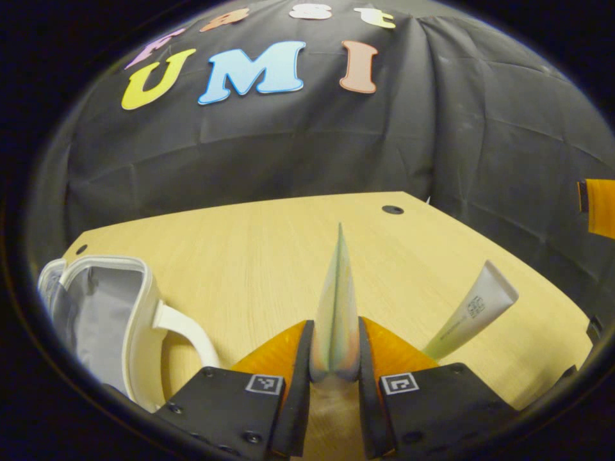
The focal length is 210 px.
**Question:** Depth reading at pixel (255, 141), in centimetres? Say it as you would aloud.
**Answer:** sixty-five centimetres

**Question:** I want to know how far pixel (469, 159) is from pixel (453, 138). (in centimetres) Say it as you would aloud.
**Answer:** ten centimetres

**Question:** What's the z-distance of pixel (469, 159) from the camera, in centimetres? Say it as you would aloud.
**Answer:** fifty centimetres

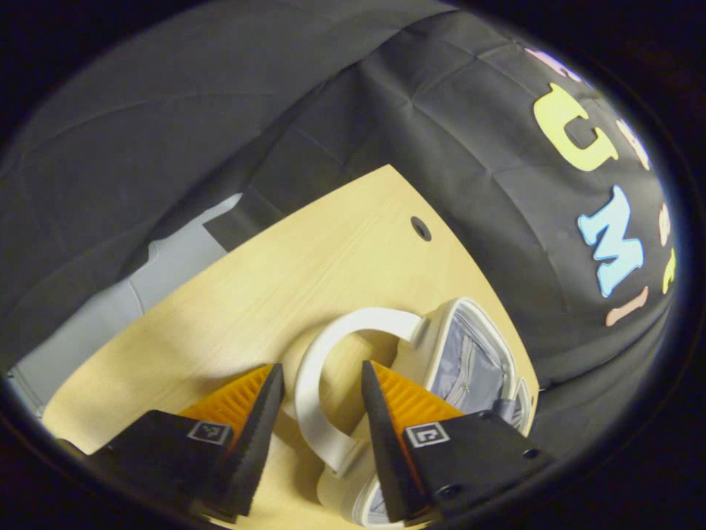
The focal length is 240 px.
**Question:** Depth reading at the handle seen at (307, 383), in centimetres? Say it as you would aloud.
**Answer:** thirteen centimetres

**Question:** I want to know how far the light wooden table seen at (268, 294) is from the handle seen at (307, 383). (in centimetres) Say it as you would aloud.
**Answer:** ten centimetres

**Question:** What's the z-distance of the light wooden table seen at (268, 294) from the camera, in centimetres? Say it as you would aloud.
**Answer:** twenty centimetres

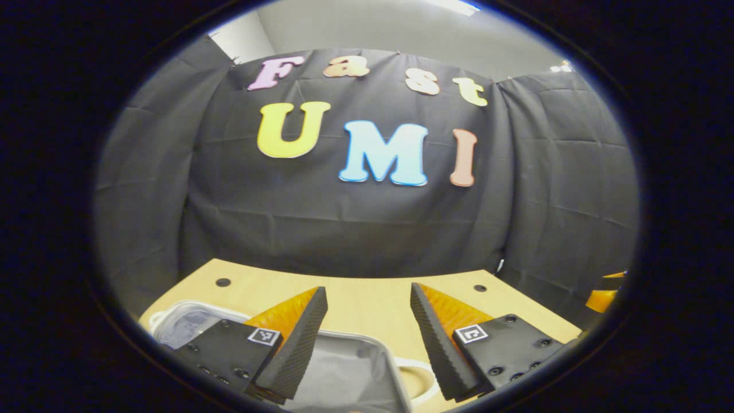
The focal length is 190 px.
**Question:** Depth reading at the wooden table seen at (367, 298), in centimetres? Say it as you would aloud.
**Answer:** fifty centimetres

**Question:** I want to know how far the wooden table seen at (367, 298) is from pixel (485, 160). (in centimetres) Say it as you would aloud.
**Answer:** ninety-seven centimetres

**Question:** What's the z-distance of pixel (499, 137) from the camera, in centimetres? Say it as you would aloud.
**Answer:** seventy-nine centimetres

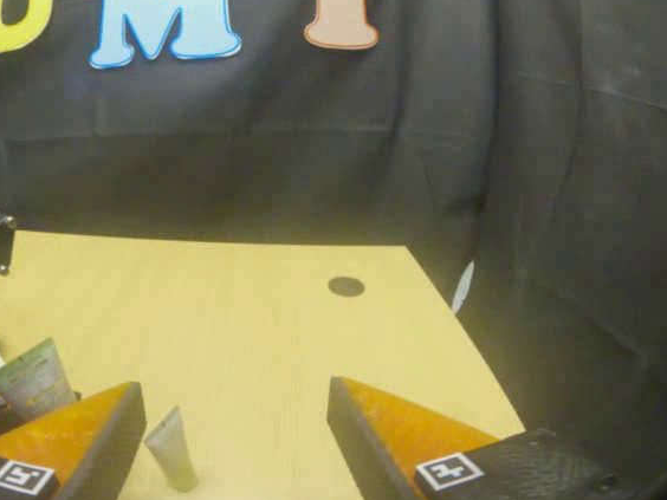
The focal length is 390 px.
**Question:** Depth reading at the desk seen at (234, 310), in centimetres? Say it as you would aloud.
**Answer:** forty-seven centimetres

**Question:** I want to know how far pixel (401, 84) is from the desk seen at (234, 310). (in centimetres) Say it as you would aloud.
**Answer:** fifty-nine centimetres

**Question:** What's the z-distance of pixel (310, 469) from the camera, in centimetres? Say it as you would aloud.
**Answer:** twenty-eight centimetres

